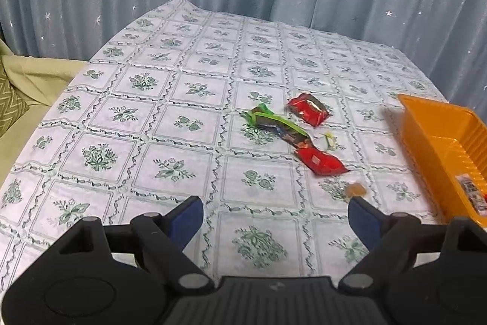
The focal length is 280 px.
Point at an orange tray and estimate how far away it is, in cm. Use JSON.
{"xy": [449, 142], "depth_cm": 48.9}
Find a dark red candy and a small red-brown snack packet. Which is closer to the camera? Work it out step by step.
Dark red candy: at (324, 164), depth ≈ 33.9 cm
Small red-brown snack packet: at (307, 107), depth ≈ 43.2 cm
Compare the depths: 33.9 < 43.2
Answer: dark red candy
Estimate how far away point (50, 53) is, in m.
0.834
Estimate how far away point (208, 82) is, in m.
0.469
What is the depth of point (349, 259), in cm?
26.8
